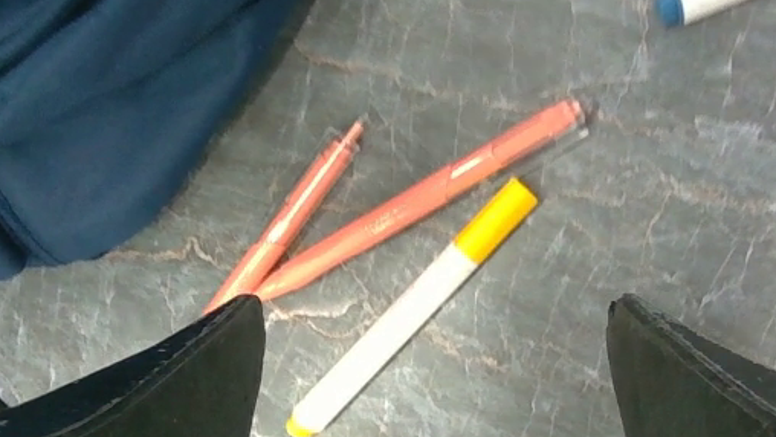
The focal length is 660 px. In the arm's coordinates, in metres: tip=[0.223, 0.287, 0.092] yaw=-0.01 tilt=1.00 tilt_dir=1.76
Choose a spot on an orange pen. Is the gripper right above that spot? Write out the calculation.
Orange pen: pixel (457, 178)
Going straight down, the gripper lands at: (507, 300)
Gap right in the picture ≈ -0.015 m
Gap up in the picture ≈ 0.042 m
Picture right, in the arm's axes = (cos(yaw), sin(yaw)) = (cos(-0.01), sin(-0.01)) = (1.000, -0.010)
Picture up, in the arm's axes = (-sin(yaw), cos(yaw)) = (0.010, 1.000)
Move = gap right · picture right + gap up · picture up = -0.015 · (1.000, -0.010) + 0.042 · (0.010, 1.000) = (-0.015, 0.042) m
Goal = tip + move = (0.223, 0.287) + (-0.015, 0.042) = (0.208, 0.329) m
Distance to move = √((-0.015)² + 0.042²) = 0.045 m
Lined up (within 0.02 m)? 0.045 ≥ 0.02, so no
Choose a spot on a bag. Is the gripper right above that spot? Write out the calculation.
Bag: pixel (48, 5)
Going straight down, the gripper lands at: (507, 300)
Gap right in the picture ≈ -0.114 m
Gap up in the picture ≈ 0.083 m
Picture right, in the arm's axes = (cos(yaw), sin(yaw)) = (cos(-0.01), sin(-0.01)) = (1.000, -0.010)
Picture up, in the arm's axes = (-sin(yaw), cos(yaw)) = (0.010, 1.000)
Move = gap right · picture right + gap up · picture up = -0.114 · (1.000, -0.010) + 0.083 · (0.010, 1.000) = (-0.113, 0.084) m
Goal = tip + move = (0.223, 0.287) + (-0.113, 0.084) = (0.110, 0.371) m
Distance to move = √((-0.113)² + 0.084²) = 0.141 m
Lined up (within 0.02 m)? 0.141 ≥ 0.02, so no
